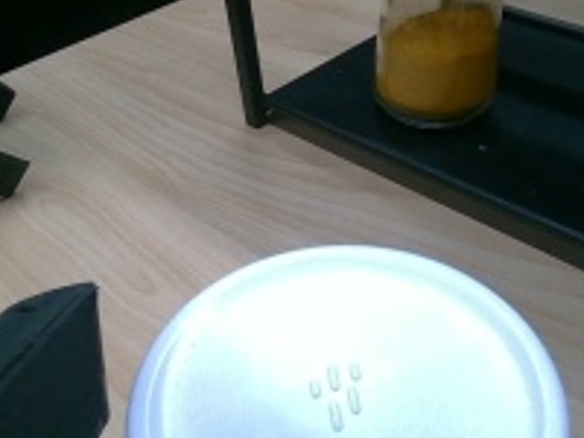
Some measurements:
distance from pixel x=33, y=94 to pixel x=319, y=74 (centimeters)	20.1
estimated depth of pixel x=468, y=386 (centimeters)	8.4
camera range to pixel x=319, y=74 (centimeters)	40.5
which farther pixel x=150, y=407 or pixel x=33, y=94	pixel x=33, y=94
